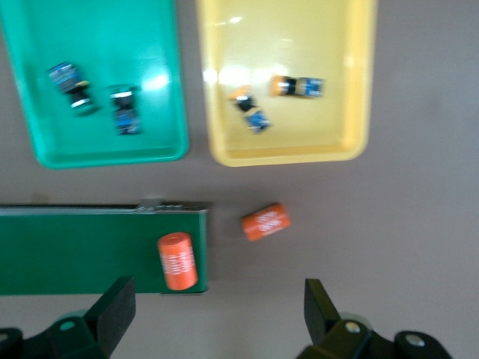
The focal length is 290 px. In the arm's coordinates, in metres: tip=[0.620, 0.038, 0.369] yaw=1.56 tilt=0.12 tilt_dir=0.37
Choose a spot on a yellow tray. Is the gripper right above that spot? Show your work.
Yellow tray: pixel (253, 39)
Where the gripper would land: (224, 167)
Error right in the picture ~ 0.053 m
Error up in the picture ~ 0.214 m
Picture right, in the arm's axes = (cos(yaw), sin(yaw)) = (cos(1.56), sin(1.56)) = (0.011, 1.000)
Picture up, in the arm's axes = (-sin(yaw), cos(yaw)) = (-1.000, 0.011)
Move = error right * picture right + error up * picture up = 0.053 * (0.011, 1.000) + 0.214 * (-1.000, 0.011) = (-0.213, 0.055) m
Goal = tip + move = (0.620, 0.038) + (-0.213, 0.055) = (0.407, 0.093) m
Distance to move = sqrt((-0.213)**2 + 0.055**2) = 0.220 m
Lined up (within 0.02 m)? 0.220 >= 0.02, so no
